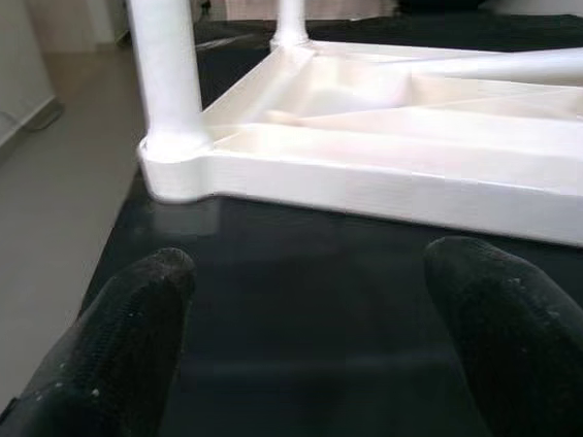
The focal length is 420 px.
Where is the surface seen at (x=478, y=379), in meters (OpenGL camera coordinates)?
(0.035, -0.030, -0.080)

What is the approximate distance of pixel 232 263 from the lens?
0.228 meters

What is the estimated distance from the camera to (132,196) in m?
0.280

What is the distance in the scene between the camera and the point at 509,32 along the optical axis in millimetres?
787

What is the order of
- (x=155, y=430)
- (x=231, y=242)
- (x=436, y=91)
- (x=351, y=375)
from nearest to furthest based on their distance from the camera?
(x=155, y=430), (x=351, y=375), (x=231, y=242), (x=436, y=91)

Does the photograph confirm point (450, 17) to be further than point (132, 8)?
Yes

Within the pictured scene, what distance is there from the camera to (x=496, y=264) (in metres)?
0.079

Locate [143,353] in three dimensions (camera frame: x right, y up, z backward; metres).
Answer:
(-0.024, -0.022, -0.070)

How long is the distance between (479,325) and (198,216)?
205 mm

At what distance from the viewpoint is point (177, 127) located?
253 mm

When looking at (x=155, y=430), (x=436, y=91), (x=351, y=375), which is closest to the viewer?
(x=155, y=430)

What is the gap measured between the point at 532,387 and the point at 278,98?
1.210ft

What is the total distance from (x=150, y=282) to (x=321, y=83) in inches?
16.78

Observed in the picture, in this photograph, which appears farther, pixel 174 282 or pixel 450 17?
pixel 450 17

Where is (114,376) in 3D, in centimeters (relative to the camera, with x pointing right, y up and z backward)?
(-2.6, -2.3, -6.1)

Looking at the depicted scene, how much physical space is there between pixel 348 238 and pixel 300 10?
39.6cm

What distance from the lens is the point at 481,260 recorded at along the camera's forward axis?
0.083m

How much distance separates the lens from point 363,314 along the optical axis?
0.203 meters

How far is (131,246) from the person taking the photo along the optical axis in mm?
237

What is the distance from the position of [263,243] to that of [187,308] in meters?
0.145

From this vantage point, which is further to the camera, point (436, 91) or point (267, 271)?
point (436, 91)

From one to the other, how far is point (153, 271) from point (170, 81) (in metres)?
0.186

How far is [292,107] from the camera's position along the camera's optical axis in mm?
403
